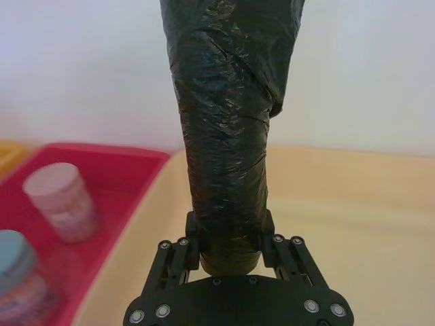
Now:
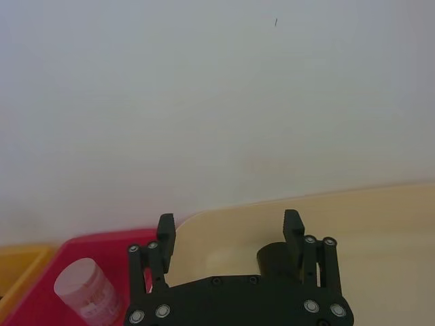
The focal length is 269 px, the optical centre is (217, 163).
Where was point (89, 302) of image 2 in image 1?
[63, 210]
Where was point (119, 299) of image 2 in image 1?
[97, 217]
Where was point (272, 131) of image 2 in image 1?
[318, 60]
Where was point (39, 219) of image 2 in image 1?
[16, 112]
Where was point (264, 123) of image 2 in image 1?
[313, 47]
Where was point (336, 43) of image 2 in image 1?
out of view
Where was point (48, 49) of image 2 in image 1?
out of view
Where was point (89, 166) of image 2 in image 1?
[88, 56]
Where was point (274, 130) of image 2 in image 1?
[321, 60]
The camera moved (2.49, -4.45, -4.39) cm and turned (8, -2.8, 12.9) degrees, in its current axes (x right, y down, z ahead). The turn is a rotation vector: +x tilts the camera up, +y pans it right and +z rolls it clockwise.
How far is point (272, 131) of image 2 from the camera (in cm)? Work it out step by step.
Same point in image 1: (318, 60)
Lens distortion: small
Without the rotation = (318, 60) rotated by (-8, 2.8, -12.9) degrees = (307, 79)
Parallax in y = 79 - 131 = -52 px
Pixels from centre = 79 - 163 = -84 px
Depth = (focal length · move down - pixels from centre · move ahead) / parallax = (269 · (-4.45) - (-84) · (-4.39)) / (-52) = (-1197.05 - 368.76) / (-52) = -1565.81 / (-52) = 30.1 cm
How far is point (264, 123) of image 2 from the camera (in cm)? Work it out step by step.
Same point in image 1: (313, 47)
Lens distortion: small
Without the rotation = (313, 47) rotated by (-8, 2.8, -12.9) degrees = (299, 69)
Parallax in y = 69 - 123 = -54 px
Pixels from centre = 69 - 163 = -94 px
Depth = (focal length · move down - pixels from centre · move ahead) / parallax = (269 · (-4.45) - (-94) · (-4.39)) / (-54) = (-1197.05 - 412.66) / (-54) = -1609.71 / (-54) = 29.8 cm
